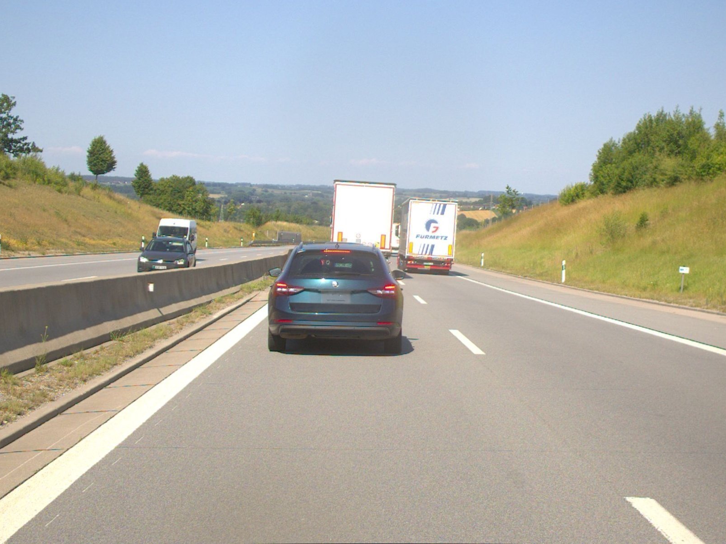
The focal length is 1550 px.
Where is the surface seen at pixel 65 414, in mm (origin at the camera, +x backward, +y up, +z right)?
(-13527, -1226, -2585)

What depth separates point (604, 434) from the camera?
1248cm

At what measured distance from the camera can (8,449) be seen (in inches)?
448

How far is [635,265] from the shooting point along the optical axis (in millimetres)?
71496

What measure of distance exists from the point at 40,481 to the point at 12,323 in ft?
21.4

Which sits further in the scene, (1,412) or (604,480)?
(1,412)

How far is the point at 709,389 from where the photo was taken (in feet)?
54.9

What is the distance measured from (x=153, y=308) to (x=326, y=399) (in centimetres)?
1074

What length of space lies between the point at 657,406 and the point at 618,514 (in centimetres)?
615

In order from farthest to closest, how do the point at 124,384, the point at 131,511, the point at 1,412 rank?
the point at 124,384
the point at 1,412
the point at 131,511

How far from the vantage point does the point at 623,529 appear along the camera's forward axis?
27.4 feet

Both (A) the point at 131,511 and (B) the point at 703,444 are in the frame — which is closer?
(A) the point at 131,511

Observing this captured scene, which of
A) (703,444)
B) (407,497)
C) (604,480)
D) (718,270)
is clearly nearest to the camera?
(407,497)

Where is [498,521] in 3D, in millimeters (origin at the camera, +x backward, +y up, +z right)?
(-8567, -1367, 746)

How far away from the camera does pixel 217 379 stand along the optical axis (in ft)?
55.8

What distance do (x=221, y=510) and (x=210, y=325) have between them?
1785 centimetres

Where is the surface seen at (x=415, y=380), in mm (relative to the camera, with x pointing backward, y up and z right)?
(-17174, -1189, 580)

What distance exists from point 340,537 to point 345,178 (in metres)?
56.1

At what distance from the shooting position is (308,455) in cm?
1112

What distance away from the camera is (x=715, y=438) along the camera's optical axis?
1238 cm

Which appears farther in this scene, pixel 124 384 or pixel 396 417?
pixel 124 384

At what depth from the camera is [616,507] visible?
904 cm

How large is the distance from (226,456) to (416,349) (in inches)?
435
